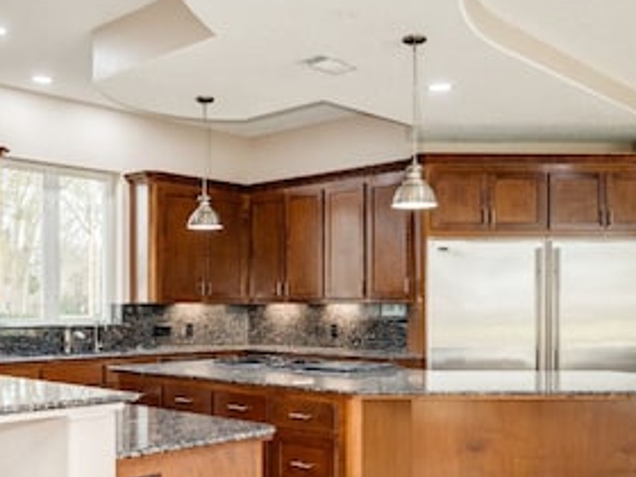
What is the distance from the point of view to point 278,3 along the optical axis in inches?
137

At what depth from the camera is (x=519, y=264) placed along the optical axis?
5755mm

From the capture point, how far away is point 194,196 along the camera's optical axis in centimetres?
684

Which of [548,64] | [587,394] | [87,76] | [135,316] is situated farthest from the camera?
[135,316]

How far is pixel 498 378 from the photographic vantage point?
409 cm

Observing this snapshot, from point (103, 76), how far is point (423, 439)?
9.00 feet

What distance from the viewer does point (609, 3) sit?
403 cm

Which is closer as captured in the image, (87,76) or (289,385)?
(289,385)

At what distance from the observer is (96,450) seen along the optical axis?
1.89m

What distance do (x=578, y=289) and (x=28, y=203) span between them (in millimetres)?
4165

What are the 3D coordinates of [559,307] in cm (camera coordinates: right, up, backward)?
(172, -51, -574)

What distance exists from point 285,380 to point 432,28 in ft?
5.92

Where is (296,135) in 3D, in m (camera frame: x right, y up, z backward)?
(-0.21, 0.93, -7.34)

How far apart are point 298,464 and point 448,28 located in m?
2.16

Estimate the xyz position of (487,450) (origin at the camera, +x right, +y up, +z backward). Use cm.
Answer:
(81, -103, -379)

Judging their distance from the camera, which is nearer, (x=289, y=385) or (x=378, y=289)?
(x=289, y=385)

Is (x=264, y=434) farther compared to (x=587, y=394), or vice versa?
(x=587, y=394)

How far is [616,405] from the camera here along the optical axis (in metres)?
3.82

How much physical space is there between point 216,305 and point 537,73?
3.68 metres

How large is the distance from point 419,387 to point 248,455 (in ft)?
4.89

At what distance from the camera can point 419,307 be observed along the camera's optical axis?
5.89m

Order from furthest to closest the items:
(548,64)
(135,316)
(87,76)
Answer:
(135,316), (87,76), (548,64)

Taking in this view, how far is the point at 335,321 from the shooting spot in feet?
22.6
